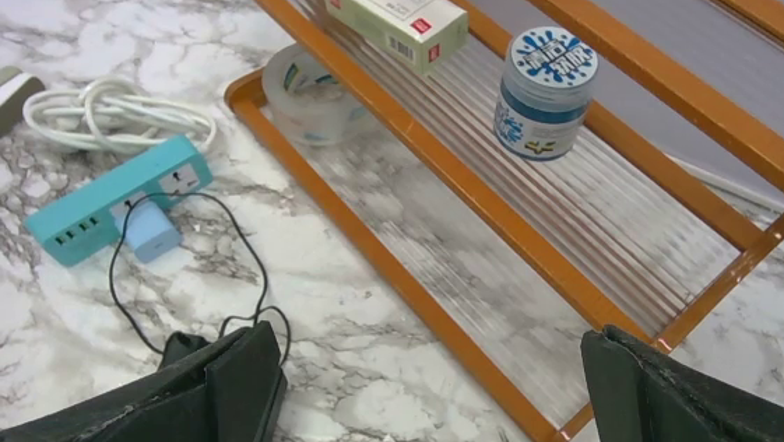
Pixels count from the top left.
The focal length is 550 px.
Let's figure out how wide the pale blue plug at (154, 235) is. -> roughly 40 mm
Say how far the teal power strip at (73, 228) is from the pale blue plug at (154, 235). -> roughly 65 mm
